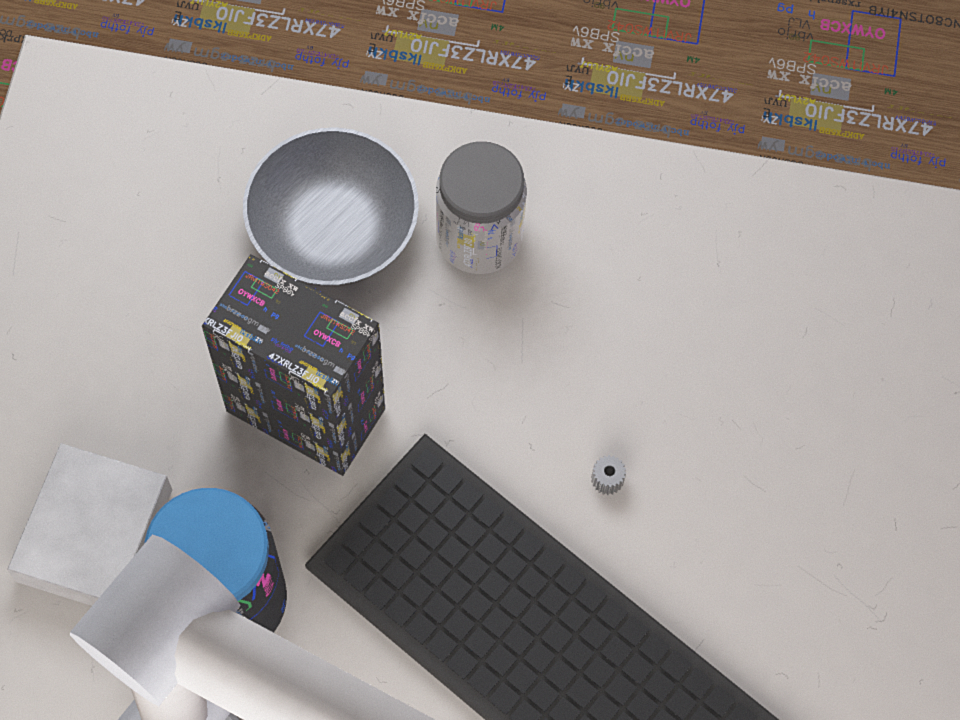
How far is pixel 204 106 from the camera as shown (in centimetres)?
151.3

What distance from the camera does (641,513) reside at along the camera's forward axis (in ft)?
4.574

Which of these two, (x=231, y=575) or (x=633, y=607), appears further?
(x=633, y=607)

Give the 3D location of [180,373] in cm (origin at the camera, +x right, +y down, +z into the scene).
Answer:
(-22.2, 1.0, 142.8)

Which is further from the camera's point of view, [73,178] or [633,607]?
[73,178]

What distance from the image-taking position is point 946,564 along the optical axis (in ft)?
4.541

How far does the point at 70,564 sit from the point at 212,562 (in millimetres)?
152

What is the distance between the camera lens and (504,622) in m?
1.344

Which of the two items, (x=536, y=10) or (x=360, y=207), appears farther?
(x=536, y=10)

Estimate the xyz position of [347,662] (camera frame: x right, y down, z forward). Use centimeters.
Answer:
(-9.3, 21.2, 134.9)

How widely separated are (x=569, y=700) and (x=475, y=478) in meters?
0.173

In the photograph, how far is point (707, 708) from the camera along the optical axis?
1.327 meters

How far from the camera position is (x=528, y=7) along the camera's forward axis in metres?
2.297

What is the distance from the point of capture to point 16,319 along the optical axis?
1.442 m

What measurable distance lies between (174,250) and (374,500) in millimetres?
257

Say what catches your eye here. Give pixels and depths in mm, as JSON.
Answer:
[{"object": "gear", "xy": [610, 469], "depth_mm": 1394}]

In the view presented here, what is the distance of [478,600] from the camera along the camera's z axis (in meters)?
1.350

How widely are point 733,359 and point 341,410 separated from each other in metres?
0.321
